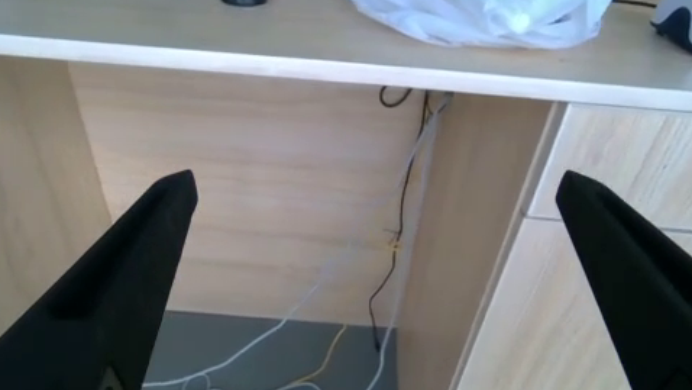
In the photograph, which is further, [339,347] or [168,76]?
[339,347]

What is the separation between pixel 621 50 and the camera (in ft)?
1.564

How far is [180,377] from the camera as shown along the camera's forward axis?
3.761ft

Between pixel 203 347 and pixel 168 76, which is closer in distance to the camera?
pixel 168 76

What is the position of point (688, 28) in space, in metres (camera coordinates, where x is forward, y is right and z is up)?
(0.487, 0.353, 0.172)

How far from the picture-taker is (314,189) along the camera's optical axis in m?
1.028

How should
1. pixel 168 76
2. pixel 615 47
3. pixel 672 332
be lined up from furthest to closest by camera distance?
pixel 168 76
pixel 615 47
pixel 672 332

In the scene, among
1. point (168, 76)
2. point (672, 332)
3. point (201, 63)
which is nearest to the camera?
point (672, 332)

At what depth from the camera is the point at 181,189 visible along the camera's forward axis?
121mm

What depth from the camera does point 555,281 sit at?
537 mm

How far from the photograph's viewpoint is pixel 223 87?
904 mm

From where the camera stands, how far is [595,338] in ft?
1.935

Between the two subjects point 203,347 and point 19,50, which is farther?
point 203,347

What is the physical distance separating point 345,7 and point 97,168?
2.469 feet

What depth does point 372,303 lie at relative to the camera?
1223 millimetres

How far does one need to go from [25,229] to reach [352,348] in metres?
0.779

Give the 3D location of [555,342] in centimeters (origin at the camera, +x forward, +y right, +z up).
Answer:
(59.8, 26.8, -19.0)

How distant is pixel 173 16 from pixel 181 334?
0.971 meters

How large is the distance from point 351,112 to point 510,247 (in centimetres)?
48.9

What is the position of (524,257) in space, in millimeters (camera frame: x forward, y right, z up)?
(518, 197, -70)

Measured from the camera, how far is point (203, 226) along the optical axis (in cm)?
111.4

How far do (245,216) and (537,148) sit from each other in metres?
0.763

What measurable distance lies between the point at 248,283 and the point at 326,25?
2.869 ft
